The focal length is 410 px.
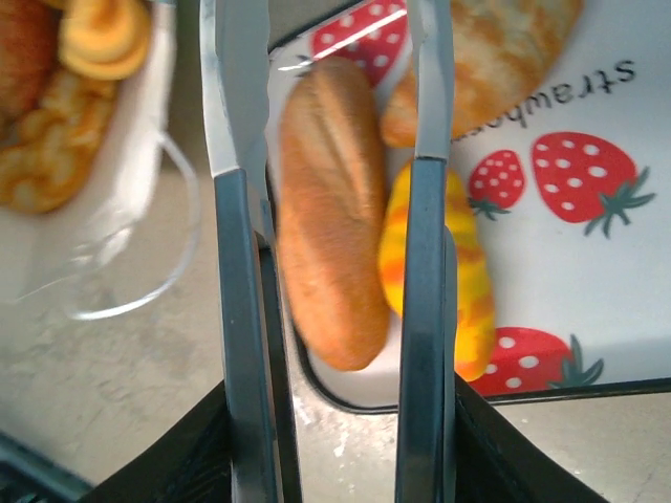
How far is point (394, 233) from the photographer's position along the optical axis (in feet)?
0.74

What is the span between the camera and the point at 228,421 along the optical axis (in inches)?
3.26

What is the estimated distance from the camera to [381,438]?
0.915 feet

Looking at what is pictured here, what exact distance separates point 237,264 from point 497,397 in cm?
20.7

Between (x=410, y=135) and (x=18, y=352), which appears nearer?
(x=410, y=135)

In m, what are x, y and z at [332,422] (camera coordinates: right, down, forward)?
(-0.002, 0.125, 0.294)

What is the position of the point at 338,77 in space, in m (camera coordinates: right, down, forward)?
(0.001, -0.104, 0.247)

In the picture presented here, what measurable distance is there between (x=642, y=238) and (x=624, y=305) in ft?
0.12

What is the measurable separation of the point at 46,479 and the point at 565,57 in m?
0.61

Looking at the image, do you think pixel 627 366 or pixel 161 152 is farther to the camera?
pixel 161 152

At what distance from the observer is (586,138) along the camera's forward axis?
8.86 inches

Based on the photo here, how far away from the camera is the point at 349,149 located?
0.24 m

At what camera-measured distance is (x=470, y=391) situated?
8.2 centimetres

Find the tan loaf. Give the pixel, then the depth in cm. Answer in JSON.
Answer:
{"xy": [329, 241], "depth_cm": 23.2}

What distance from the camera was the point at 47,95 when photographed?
329mm

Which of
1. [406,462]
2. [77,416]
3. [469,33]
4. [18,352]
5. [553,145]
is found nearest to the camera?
[406,462]

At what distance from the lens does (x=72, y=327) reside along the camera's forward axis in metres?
0.42

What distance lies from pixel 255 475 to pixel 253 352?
0.074 feet
